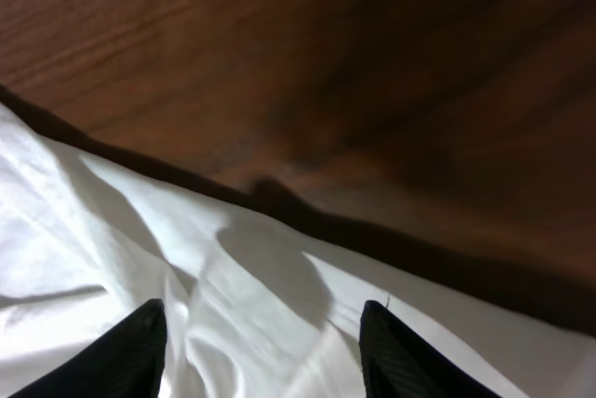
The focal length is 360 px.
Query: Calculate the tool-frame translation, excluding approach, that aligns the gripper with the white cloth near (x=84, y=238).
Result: Move 94 millimetres to the left and 25 millimetres down.
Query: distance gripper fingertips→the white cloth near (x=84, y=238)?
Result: Distance is 130 millimetres.
